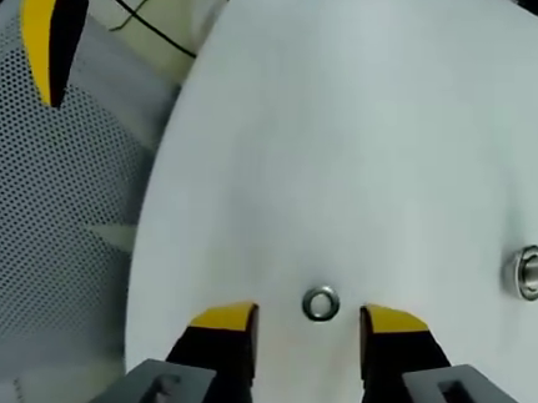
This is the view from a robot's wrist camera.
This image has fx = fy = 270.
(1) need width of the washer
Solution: 19 mm
